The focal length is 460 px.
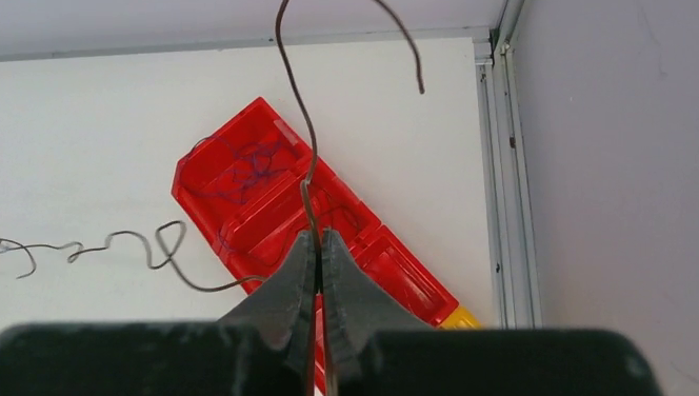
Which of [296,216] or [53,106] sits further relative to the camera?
[53,106]

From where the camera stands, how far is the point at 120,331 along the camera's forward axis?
3.3 centimetres

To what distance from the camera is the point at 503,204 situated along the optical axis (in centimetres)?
63.8

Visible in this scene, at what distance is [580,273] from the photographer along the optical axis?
0.48 metres

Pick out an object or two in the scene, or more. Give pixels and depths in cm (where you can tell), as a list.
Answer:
- dark wire [279,42]
- table [87,159]: 69.3 cm

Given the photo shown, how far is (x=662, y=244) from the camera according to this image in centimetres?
34.1

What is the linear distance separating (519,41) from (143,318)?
666mm

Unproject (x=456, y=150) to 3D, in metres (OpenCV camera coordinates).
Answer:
(0.146, -0.067, 0.635)

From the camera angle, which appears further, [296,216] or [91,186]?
[91,186]

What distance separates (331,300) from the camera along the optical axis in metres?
0.09

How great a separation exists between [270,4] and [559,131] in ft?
1.45

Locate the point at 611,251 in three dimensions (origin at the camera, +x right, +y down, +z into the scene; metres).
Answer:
(0.231, 0.047, 0.415)

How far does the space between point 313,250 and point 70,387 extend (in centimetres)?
9.3

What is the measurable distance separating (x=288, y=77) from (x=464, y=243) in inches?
14.09

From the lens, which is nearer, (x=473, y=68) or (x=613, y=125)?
(x=613, y=125)

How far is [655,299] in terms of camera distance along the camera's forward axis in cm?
34.9

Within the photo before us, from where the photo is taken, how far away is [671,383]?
33.0cm

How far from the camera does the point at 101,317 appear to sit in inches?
23.89
